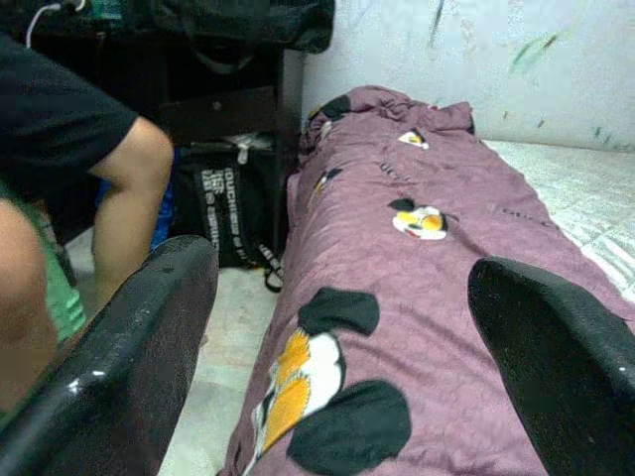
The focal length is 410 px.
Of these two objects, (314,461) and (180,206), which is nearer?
(314,461)

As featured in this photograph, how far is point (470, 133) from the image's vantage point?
49.53 inches

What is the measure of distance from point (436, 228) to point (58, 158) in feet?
2.070

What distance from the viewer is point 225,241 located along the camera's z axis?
1.154 metres

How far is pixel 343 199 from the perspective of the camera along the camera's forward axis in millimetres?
757

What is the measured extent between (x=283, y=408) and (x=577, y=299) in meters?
0.367

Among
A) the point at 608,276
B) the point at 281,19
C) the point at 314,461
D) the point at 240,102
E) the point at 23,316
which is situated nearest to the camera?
the point at 314,461

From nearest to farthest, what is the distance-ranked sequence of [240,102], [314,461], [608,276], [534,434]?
1. [534,434]
2. [314,461]
3. [608,276]
4. [240,102]

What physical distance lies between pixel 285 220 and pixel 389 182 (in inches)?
18.02

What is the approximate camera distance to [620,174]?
1090 mm

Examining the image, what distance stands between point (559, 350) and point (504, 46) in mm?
1422

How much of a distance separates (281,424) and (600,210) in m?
0.826

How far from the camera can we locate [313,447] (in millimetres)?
317

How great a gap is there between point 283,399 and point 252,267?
85.7 centimetres

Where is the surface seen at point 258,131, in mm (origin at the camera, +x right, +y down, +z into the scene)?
(-157, -274, 1050)

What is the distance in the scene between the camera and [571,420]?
0.211ft

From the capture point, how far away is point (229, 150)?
107.7 cm

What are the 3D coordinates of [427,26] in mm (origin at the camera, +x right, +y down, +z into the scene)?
(333, -645, 1229)

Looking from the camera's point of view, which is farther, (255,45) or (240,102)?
(240,102)

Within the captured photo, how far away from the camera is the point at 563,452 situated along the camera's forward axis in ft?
0.219

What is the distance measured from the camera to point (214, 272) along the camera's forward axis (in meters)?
0.104

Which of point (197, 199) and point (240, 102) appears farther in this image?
point (197, 199)

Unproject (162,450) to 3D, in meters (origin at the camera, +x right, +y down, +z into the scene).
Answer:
(-0.028, 0.039, 0.073)
